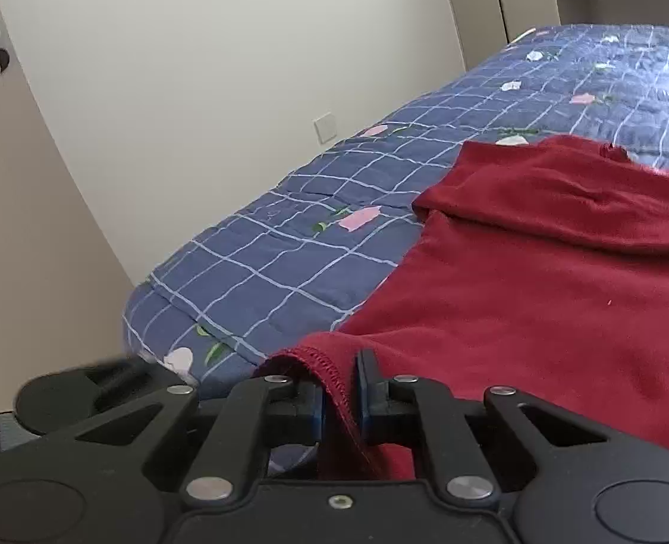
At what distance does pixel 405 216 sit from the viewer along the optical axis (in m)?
0.461

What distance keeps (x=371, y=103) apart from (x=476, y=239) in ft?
4.601

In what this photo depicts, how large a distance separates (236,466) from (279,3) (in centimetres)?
153.1

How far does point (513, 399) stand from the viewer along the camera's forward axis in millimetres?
84

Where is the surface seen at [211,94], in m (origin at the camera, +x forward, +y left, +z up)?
(1.240, 0.376, 0.536)

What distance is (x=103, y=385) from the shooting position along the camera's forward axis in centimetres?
19.7

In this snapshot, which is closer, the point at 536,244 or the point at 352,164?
the point at 536,244

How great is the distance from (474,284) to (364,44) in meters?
1.489

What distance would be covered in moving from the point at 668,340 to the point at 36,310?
1064 millimetres

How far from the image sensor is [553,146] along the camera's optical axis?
428 mm

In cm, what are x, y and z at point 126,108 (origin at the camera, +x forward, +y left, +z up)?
(108.9, 58.6, 45.3)

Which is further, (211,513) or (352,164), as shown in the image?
(352,164)

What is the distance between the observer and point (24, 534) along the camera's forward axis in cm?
4.0

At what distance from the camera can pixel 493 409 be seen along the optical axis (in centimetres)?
8.2

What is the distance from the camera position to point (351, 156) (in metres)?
0.618

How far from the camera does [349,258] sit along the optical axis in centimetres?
42.5

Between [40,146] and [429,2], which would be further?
[429,2]

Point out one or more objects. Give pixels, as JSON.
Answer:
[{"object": "stitched hem", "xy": [329, 372]}]
